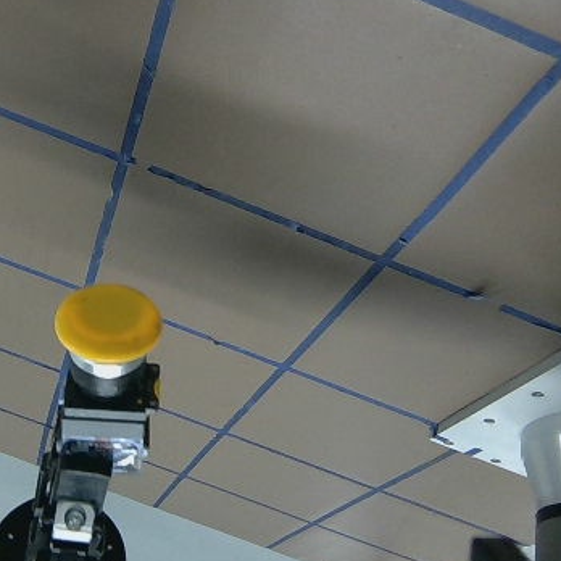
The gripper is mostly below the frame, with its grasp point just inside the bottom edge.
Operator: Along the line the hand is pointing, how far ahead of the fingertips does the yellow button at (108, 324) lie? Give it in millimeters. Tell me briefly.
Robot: Still 175 millimeters.
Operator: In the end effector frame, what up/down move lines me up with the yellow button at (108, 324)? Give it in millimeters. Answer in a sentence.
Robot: Shift 23 millimeters up to line up.
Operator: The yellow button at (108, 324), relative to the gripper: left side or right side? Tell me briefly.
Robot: left
